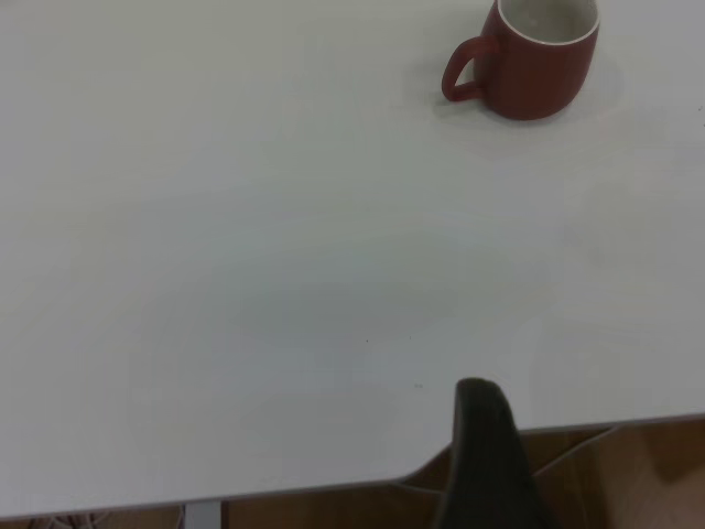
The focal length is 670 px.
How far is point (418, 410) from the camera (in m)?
0.477
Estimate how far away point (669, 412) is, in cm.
47.8
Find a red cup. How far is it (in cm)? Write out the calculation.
Location: (532, 54)
Endpoints: (449, 60), (590, 60)
Size in the image = 590 - 449 = 141 px
True size ≈ 10.9 cm
Depth = focal length * true size / size in the image = 670 * 10.9 / 141 = 51.8 cm
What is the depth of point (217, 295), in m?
0.515
